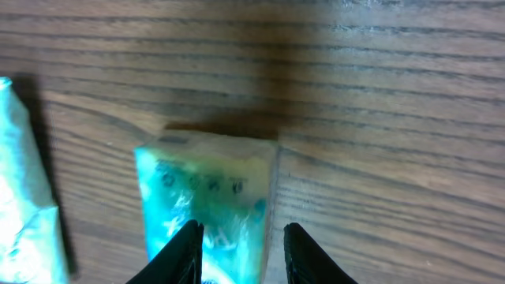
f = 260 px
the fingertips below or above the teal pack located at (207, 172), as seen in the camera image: below
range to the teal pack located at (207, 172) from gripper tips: 0.03 m
